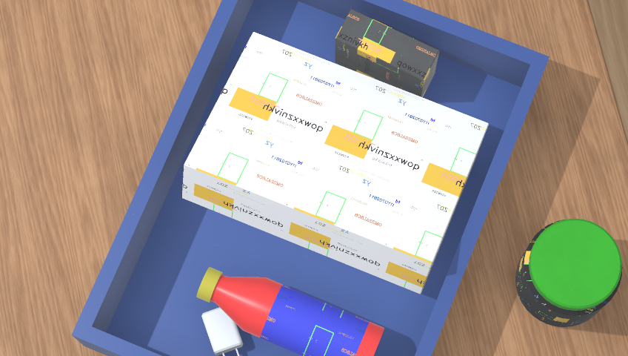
| line length the jar at [569, 272] to the spot at pixel [608, 268] | 3 cm. |
| estimated depth of the plug at [221, 331] | 144 cm. |
| distance camera to the bottle at [289, 317] | 140 cm. |
| the box at [385, 53] depth from viewpoint | 144 cm. |
| depth reading for the spot at pixel [389, 340] | 145 cm. |
